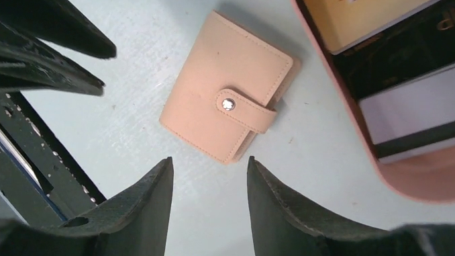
Query: How far are the tips of the gripper jaws from the pink tray at <443, 175>?
A: 33.8 centimeters
B: 8.4 centimeters
C: 16.9 centimeters
Result: C
Query: Would the hand remain short of the card holder at <236, 74> following a 18 centimeters forward move along its axis?
A: No
B: Yes
Result: A
Query: Is my end effector aligned on the card holder at <236, 74> inside 1 centimeter?
A: No
B: Yes
Result: A
